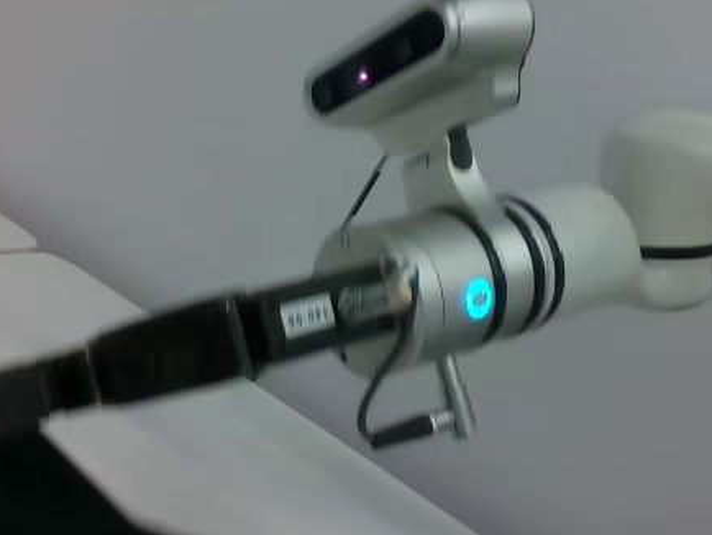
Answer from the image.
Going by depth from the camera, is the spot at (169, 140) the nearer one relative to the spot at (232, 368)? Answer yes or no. No
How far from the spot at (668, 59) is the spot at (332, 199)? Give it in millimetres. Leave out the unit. 278
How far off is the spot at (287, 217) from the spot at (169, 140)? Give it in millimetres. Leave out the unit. 122
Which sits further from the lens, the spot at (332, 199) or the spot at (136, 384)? spot at (332, 199)
